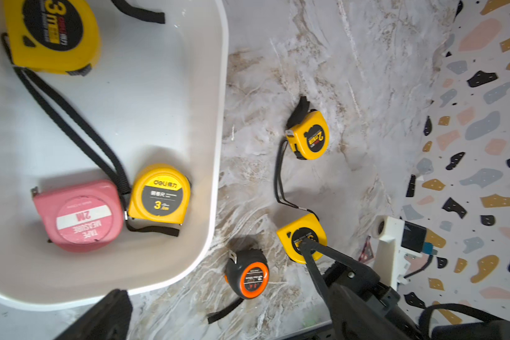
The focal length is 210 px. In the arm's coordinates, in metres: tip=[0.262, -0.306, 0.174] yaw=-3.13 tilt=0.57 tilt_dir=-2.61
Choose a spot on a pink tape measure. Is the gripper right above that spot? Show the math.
Pink tape measure: at (80, 217)
Spot straight below the gripper: (166, 210)
Error right in the image ≈ -0.071 m
Error up in the image ≈ 0.004 m
Image right, in the arm's axes = (cos(yaw), sin(yaw)) = (cos(-3.13), sin(-3.13)) = (-1.000, -0.012)
Image up, in the arm's axes = (-sin(yaw), cos(yaw)) = (0.012, -1.000)
Move = error right · image right + error up · image up = -0.071 · (-1.000, -0.012) + 0.004 · (0.012, -1.000) = (0.071, -0.003) m
New position = tip + move = (0.262, -0.306) + (0.071, -0.003) = (0.333, -0.309) m
Distance to move = √(0.071² + (-0.003)²) = 0.071 m
Lined up (within 0.02 m)? 0.071 ≥ 0.02, so no
